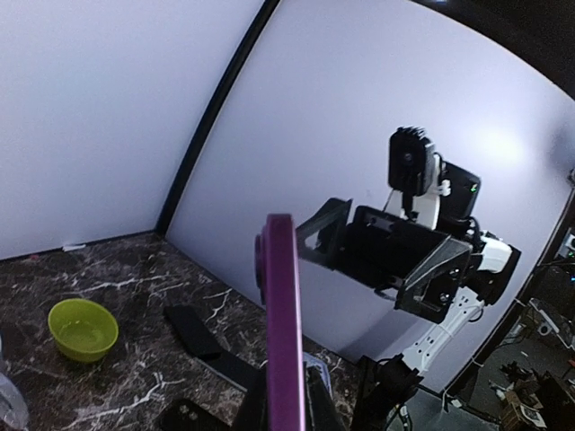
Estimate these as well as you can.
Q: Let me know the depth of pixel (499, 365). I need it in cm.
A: approximately 308.3 cm
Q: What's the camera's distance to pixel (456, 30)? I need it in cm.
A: approximately 62.0 cm
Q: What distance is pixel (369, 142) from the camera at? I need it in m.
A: approximately 0.734 m
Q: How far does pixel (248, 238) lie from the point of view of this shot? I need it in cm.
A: approximately 86.5 cm
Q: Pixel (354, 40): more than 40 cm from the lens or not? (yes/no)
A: yes
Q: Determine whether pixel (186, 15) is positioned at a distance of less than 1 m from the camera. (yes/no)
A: yes
